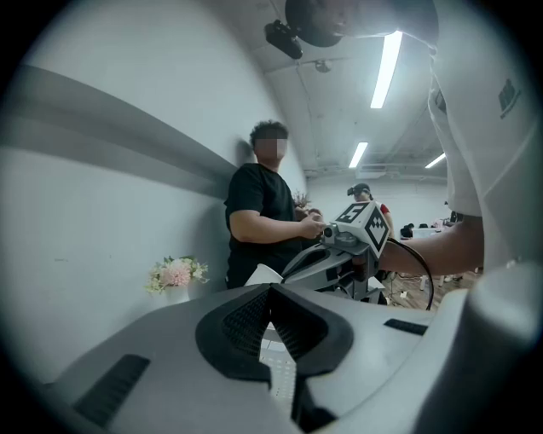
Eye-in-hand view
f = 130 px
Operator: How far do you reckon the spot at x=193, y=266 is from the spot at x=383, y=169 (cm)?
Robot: 509.7 centimetres
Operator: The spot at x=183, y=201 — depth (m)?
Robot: 0.549 metres
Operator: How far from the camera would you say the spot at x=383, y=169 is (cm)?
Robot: 324.8 centimetres
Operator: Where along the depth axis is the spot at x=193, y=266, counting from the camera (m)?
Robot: 0.317 metres
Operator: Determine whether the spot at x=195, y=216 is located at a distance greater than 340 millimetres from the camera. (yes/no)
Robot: yes
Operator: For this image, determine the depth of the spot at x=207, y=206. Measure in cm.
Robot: 68.8 centimetres
